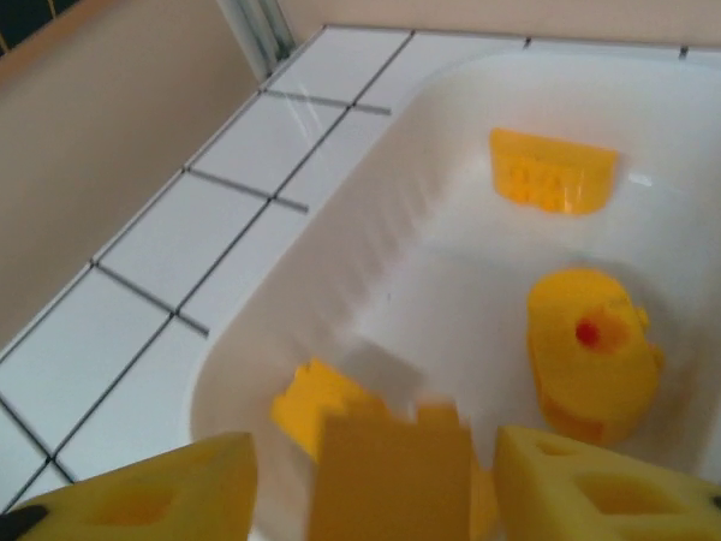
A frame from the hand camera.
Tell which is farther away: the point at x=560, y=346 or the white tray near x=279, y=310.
white tray near x=279, y=310

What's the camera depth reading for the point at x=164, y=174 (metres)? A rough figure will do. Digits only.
0.45

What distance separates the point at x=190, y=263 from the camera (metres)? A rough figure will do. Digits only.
0.31

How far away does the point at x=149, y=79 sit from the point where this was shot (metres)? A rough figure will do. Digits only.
0.42

